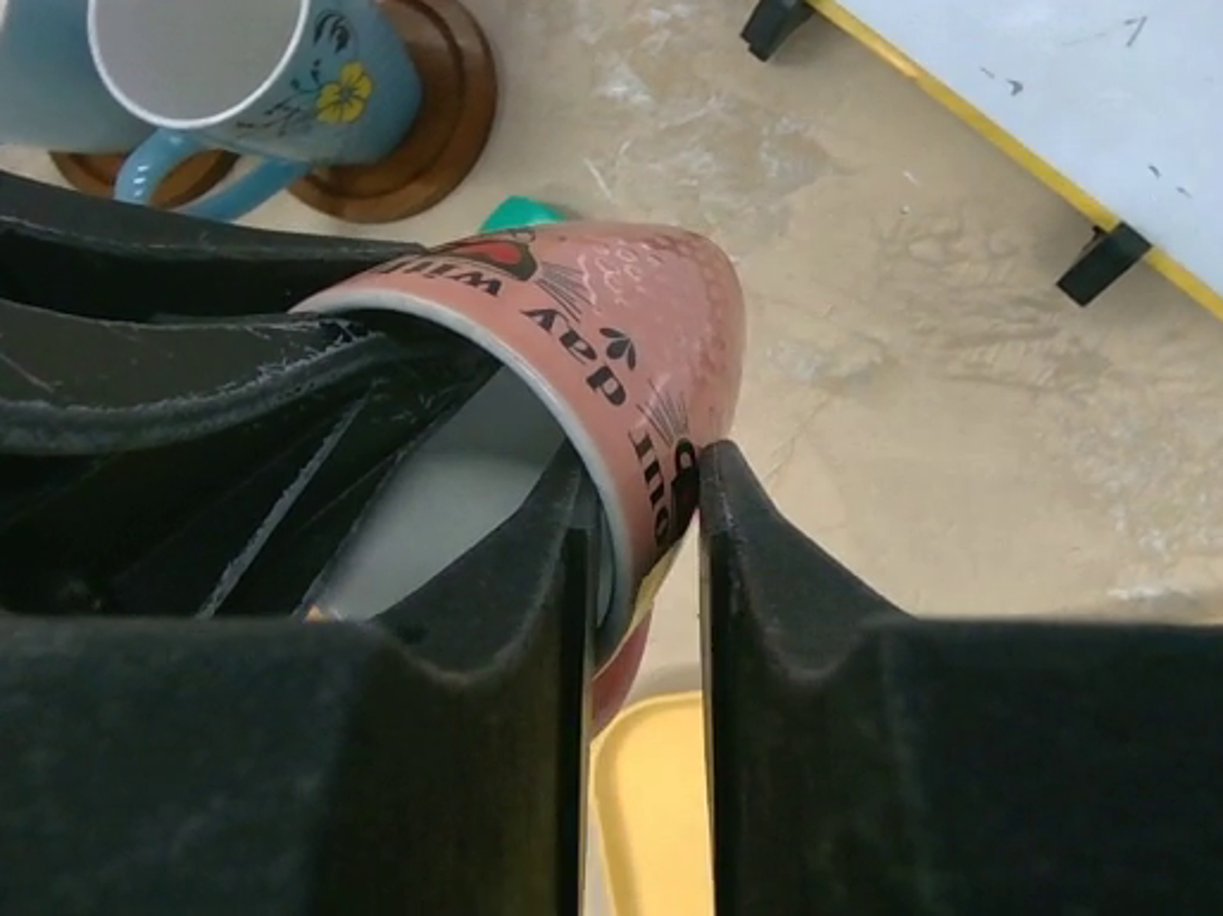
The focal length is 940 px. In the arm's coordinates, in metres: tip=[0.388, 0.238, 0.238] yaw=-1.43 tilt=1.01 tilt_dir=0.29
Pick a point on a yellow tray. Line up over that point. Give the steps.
Yellow tray: pixel (650, 753)
Going straight down, the gripper lands at: (651, 458)
Error right in the picture ≈ -0.057 m
Error up in the picture ≈ -0.116 m
Picture right, in the arm's axes = (cos(yaw), sin(yaw)) = (cos(-1.43), sin(-1.43)) = (0.140, -0.990)
Picture up, in the arm's axes = (-sin(yaw), cos(yaw)) = (0.990, 0.140)
Move = error right × picture right + error up × picture up = -0.057 × (0.140, -0.990) + (-0.116) × (0.990, 0.140) = (-0.123, 0.040) m
Target = tip + move = (0.388, 0.238) + (-0.123, 0.040) = (0.265, 0.278) m
Distance to move = √((-0.123)² + 0.040²) = 0.129 m
Lined up before the move (within 0.02 m)? 0.129 ≥ 0.02, so no
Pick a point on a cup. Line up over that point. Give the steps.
Cup: pixel (239, 39)
Going straight down, the gripper lands at: (651, 458)
Error right in the picture ≈ -0.200 m
Error up in the picture ≈ 0.160 m
Picture right, in the arm's axes = (cos(yaw), sin(yaw)) = (cos(-1.43), sin(-1.43)) = (0.140, -0.990)
Picture up, in the arm's axes = (-sin(yaw), cos(yaw)) = (0.990, 0.140)
Move = error right × picture right + error up × picture up = -0.200 × (0.140, -0.990) + 0.160 × (0.990, 0.140) = (0.130, 0.220) m
Target = tip + move = (0.388, 0.238) + (0.130, 0.220) = (0.518, 0.458) m
Distance to move = √(0.130² + 0.220²) = 0.256 m
Lined up before the move (within 0.02 m)? 0.256 ≥ 0.02, so no
